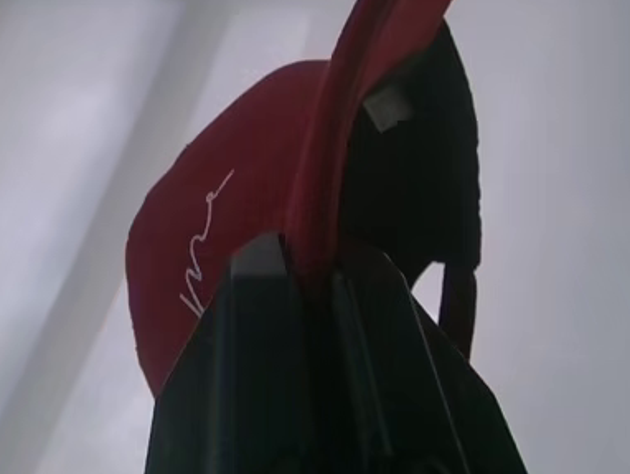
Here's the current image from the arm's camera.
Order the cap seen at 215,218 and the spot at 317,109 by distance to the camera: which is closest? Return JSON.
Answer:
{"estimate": "spot at 317,109"}
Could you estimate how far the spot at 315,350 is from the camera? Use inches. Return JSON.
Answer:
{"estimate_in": 3.1}
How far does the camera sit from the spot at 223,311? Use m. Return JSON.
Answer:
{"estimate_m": 0.074}
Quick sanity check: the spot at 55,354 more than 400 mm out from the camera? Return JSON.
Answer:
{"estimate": true}
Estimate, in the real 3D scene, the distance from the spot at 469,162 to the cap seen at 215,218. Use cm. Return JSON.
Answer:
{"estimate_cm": 6.0}
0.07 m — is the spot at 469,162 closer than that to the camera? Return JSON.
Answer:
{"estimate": false}
